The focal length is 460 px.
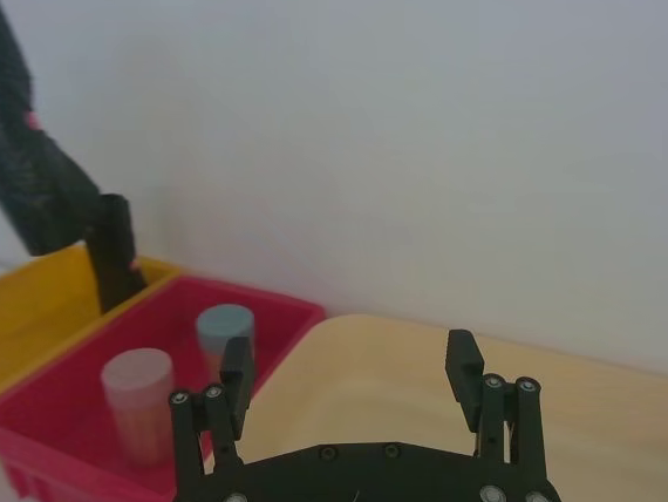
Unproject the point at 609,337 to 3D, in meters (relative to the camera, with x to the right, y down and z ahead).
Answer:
(0.220, 0.069, 0.363)

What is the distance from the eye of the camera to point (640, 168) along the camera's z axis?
30.8 centimetres

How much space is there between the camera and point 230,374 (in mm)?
156

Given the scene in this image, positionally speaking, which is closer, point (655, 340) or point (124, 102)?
point (655, 340)

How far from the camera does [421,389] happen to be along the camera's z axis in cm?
42.3

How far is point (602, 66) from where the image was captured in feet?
0.965

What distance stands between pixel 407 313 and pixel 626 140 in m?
0.225

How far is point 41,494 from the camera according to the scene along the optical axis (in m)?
0.308

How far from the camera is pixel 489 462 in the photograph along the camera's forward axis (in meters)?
0.110

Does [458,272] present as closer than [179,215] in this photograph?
Yes

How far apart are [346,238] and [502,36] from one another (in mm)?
207

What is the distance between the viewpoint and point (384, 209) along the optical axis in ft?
1.334

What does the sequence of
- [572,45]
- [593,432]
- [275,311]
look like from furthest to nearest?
[275,311] > [593,432] > [572,45]

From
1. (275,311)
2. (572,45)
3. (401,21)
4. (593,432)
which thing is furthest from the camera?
(275,311)

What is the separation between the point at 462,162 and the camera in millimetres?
361

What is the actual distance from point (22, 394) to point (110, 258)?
14.8 centimetres

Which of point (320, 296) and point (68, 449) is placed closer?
point (68, 449)

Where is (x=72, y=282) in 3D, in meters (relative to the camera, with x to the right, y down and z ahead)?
(-0.325, 0.039, 0.565)

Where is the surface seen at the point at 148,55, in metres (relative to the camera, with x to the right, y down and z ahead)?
(-0.177, -0.186, 0.439)

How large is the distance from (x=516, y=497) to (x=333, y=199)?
1.113ft

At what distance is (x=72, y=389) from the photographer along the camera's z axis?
1.241 ft

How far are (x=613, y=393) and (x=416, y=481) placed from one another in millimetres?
336

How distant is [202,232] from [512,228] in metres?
0.311
